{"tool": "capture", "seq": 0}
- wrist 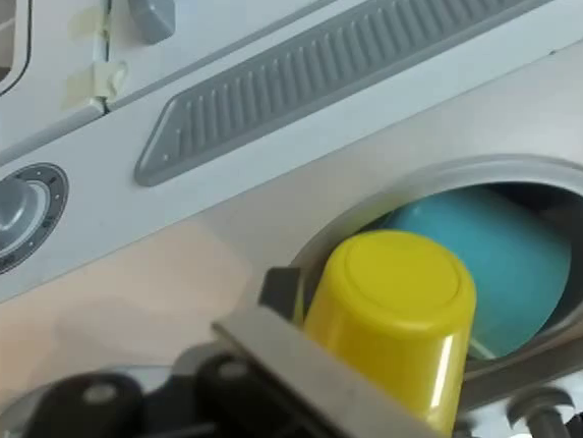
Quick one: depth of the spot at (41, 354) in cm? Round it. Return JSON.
{"estimate_cm": 32}
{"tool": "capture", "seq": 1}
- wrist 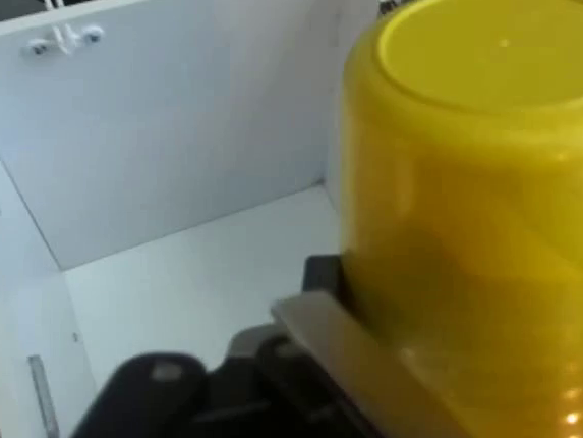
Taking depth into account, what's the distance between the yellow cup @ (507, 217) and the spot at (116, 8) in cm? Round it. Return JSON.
{"estimate_cm": 37}
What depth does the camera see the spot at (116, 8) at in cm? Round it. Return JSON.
{"estimate_cm": 44}
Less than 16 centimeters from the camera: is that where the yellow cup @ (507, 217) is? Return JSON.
{"estimate": true}
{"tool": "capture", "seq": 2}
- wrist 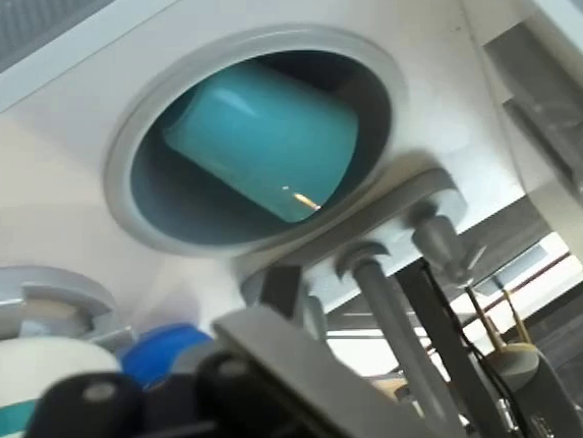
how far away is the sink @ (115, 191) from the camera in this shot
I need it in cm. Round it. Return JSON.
{"estimate_cm": 37}
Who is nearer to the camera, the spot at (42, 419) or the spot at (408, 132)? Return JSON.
{"estimate": "spot at (42, 419)"}
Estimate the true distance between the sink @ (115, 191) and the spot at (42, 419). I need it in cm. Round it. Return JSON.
{"estimate_cm": 27}
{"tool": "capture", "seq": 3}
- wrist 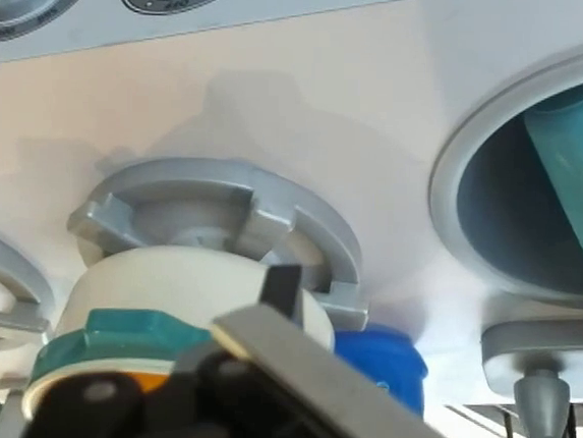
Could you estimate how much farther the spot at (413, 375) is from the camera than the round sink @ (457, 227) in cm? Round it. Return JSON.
{"estimate_cm": 7}
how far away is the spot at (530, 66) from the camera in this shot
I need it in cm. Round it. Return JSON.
{"estimate_cm": 24}
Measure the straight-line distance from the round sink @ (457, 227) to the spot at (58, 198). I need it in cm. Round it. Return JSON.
{"estimate_cm": 17}
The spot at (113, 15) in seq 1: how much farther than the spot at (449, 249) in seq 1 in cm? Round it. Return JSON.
{"estimate_cm": 32}
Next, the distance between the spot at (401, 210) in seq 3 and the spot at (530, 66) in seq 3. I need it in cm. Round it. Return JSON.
{"estimate_cm": 9}
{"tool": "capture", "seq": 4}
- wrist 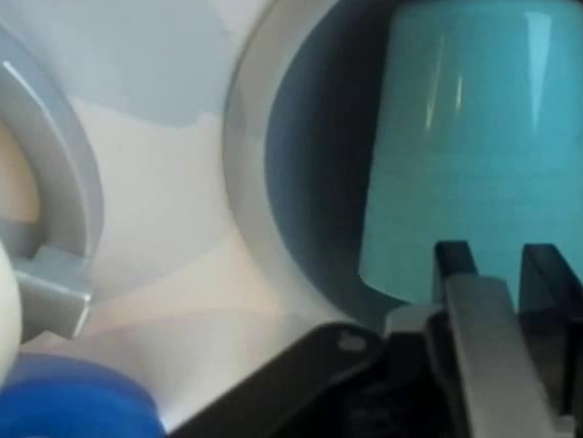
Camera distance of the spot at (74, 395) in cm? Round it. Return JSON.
{"estimate_cm": 24}
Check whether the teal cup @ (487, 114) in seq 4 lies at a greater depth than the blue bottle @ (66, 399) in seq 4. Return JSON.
{"estimate": false}
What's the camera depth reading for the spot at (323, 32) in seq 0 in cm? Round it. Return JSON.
{"estimate_cm": 30}
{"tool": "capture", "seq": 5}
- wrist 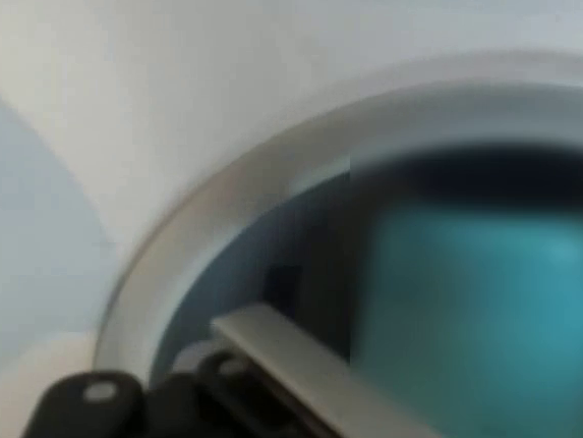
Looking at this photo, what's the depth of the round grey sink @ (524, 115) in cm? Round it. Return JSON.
{"estimate_cm": 12}
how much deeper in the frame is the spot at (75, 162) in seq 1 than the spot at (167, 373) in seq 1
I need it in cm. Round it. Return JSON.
{"estimate_cm": 43}
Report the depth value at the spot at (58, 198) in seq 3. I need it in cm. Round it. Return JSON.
{"estimate_cm": 33}
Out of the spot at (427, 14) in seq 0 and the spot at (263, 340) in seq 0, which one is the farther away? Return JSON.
{"estimate": "spot at (427, 14) in seq 0"}
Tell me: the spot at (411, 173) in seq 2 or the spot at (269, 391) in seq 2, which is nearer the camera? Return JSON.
{"estimate": "spot at (269, 391) in seq 2"}
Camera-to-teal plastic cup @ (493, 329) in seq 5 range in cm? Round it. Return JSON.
{"estimate_cm": 14}
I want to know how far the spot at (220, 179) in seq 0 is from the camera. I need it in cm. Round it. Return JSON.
{"estimate_cm": 27}
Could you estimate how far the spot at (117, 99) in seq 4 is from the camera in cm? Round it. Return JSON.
{"estimate_cm": 20}
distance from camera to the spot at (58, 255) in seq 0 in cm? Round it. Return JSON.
{"estimate_cm": 29}
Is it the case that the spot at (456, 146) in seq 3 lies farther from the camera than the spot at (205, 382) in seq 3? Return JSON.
{"estimate": true}
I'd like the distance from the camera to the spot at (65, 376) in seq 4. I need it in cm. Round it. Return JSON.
{"estimate_cm": 24}
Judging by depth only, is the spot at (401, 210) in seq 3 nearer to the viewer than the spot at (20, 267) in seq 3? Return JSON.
{"estimate": true}
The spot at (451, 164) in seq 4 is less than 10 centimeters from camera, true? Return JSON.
{"estimate": false}
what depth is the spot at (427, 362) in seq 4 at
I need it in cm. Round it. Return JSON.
{"estimate_cm": 12}
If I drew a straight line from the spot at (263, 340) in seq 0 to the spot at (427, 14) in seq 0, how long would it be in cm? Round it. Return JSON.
{"estimate_cm": 19}
